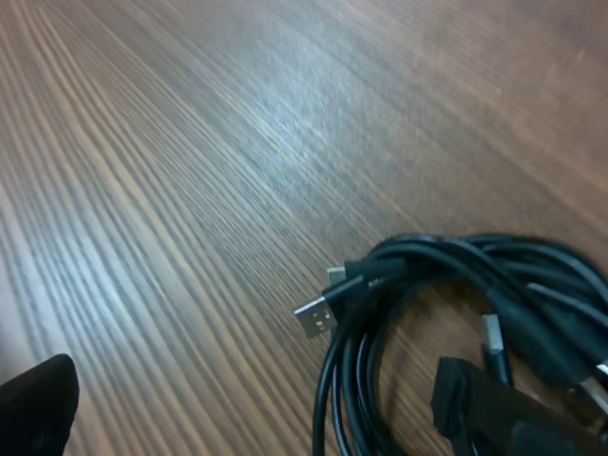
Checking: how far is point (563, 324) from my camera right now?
about 0.138 meters
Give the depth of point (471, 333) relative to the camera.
about 0.162 meters
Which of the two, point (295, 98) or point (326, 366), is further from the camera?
point (295, 98)
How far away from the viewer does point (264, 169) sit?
about 0.197 meters
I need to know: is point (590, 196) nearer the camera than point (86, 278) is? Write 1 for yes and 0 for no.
1
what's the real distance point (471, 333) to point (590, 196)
about 0.068 meters
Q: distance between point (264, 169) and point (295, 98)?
about 0.039 meters
